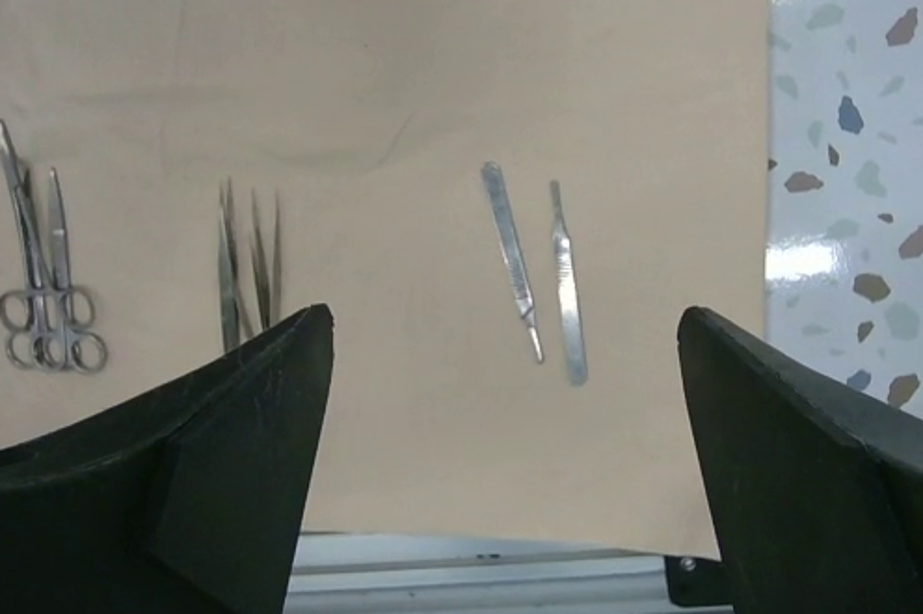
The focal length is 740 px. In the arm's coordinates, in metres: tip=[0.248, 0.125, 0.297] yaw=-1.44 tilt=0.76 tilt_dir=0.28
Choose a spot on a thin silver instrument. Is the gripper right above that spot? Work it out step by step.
Thin silver instrument: pixel (494, 181)
Going straight down, the gripper lands at: (576, 209)
Error right in the image ≈ -0.048 m
Error up in the image ≈ 0.016 m
Image right, in the arm's axes = (cos(yaw), sin(yaw)) = (cos(-1.44), sin(-1.44)) = (0.130, -0.991)
Image up, in the arm's axes = (-sin(yaw), cos(yaw)) = (0.991, 0.130)
Move = error right × image right + error up × image up = -0.048 × (0.130, -0.991) + 0.016 × (0.991, 0.130) = (0.010, 0.050) m
Goal = tip + move = (0.248, 0.125) + (0.010, 0.050) = (0.258, 0.175) m
Distance to move = √(0.010² + 0.050²) = 0.051 m
Lined up (within 0.02 m)? 0.051 ≥ 0.02, so no
